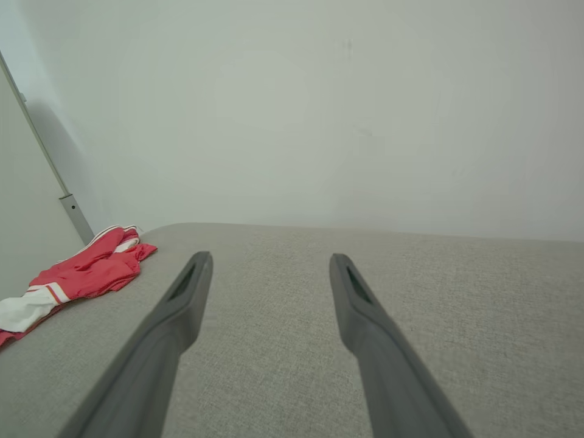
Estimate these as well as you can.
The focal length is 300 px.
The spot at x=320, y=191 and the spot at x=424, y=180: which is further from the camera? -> I'd go with the spot at x=320, y=191.
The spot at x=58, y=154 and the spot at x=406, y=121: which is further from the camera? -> I'd go with the spot at x=58, y=154.
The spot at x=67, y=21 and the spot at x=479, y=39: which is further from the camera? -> I'd go with the spot at x=67, y=21.
